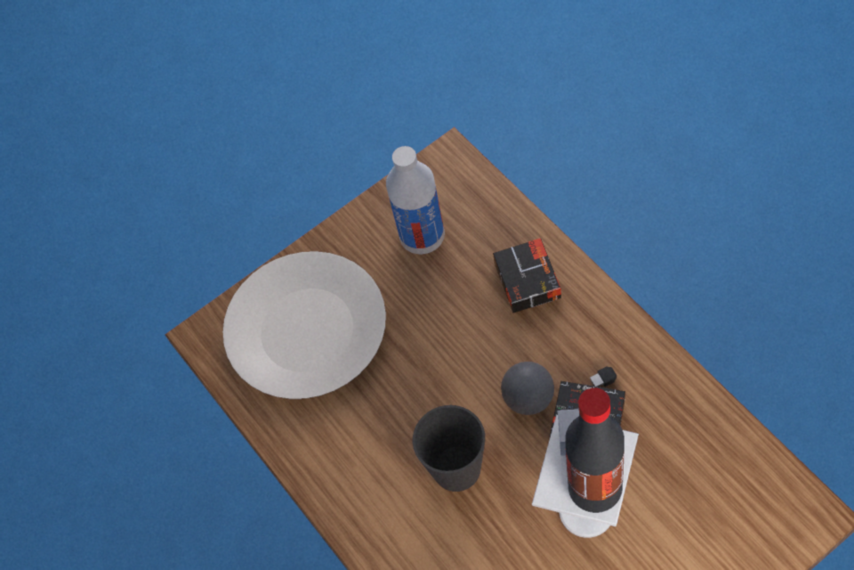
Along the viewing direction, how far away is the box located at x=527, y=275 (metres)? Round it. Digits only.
1.7
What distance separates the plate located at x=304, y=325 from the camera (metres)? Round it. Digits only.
1.7
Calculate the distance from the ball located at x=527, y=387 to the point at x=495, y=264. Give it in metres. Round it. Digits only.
0.2
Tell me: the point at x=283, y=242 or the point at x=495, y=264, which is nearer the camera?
point at x=495, y=264
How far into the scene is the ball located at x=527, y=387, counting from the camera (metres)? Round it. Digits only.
1.6
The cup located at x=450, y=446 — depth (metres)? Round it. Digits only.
1.6
